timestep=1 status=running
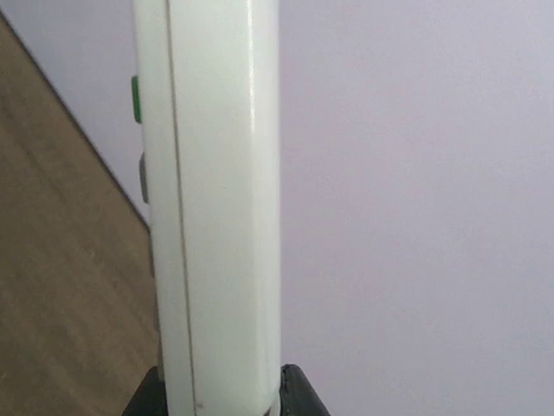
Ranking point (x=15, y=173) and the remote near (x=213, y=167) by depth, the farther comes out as point (x=15, y=173).
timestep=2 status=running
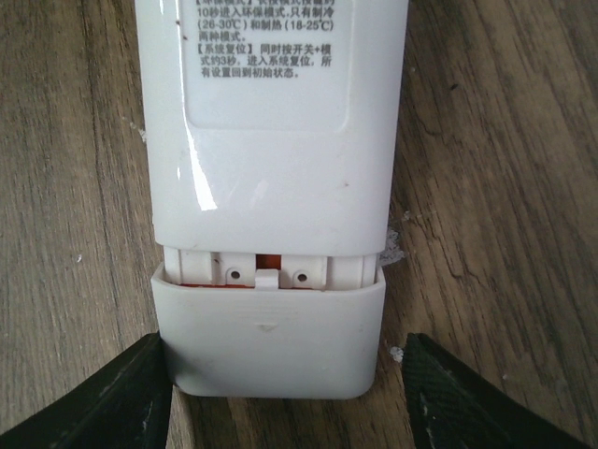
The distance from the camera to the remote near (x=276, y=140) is 3 inches.
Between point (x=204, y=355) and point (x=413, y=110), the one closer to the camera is point (x=204, y=355).
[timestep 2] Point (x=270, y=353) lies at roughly 3 inches from the camera.
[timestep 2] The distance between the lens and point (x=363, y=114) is 3 inches.
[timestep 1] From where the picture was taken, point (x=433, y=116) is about 19 inches away.
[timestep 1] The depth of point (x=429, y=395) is 22 inches.
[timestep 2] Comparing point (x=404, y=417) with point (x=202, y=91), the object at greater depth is point (x=404, y=417).
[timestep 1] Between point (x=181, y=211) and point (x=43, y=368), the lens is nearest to point (x=181, y=211).
